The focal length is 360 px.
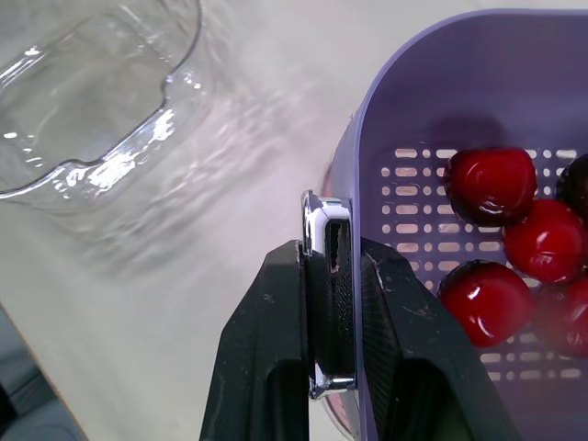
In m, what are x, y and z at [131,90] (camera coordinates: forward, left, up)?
(0.250, 0.114, 0.092)

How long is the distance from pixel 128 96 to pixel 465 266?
238mm

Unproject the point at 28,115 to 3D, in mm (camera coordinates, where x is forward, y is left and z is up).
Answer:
(244, 182, 73)

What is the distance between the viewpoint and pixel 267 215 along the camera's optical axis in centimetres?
24.1

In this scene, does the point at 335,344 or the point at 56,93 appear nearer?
the point at 335,344

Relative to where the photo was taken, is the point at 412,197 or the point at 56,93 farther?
the point at 56,93

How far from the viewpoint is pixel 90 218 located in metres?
0.24

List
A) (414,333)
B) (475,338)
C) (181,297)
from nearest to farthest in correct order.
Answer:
(414,333) < (475,338) < (181,297)

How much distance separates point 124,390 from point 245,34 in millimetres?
251

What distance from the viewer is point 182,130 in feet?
0.81

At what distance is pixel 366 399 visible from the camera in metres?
0.07

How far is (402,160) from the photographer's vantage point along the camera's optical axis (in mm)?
144

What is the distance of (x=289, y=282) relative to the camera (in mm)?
73

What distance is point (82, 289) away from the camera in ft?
0.75

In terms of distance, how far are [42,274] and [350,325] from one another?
0.23m

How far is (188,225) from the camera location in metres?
0.24

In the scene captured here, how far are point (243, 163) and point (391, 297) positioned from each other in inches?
7.67
